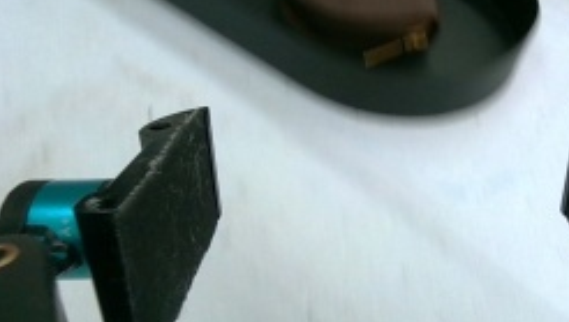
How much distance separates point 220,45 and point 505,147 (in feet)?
0.500

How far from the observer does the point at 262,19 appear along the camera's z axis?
23.8cm

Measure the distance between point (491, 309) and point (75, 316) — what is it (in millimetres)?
146

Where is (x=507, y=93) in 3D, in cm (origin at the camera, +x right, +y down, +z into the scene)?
(11.8, -3.6, 25.3)

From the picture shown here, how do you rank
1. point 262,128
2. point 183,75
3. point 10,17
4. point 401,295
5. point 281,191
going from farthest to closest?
point 10,17, point 183,75, point 262,128, point 281,191, point 401,295

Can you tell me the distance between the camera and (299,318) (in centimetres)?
17.7

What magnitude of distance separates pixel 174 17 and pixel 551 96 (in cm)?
20.7

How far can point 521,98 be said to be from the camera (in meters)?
0.251

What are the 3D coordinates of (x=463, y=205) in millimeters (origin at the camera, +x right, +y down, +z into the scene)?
(77, 19, 208)

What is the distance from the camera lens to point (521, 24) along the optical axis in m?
0.264

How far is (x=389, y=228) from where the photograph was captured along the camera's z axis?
20.0cm

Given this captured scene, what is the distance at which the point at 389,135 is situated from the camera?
0.232 meters

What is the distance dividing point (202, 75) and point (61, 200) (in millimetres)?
172

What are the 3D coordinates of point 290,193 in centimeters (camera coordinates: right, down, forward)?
(0.3, 1.3, 21.0)

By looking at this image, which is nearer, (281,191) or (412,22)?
(281,191)

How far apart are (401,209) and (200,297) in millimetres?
87

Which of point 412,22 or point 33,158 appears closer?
point 33,158

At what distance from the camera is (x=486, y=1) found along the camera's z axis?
29.8 centimetres

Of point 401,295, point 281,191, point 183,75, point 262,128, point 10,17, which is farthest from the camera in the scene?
point 10,17

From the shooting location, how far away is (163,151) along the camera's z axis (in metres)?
0.092

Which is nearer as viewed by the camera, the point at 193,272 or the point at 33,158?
the point at 193,272

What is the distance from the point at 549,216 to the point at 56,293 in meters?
0.200

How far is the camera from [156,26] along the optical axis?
0.276m
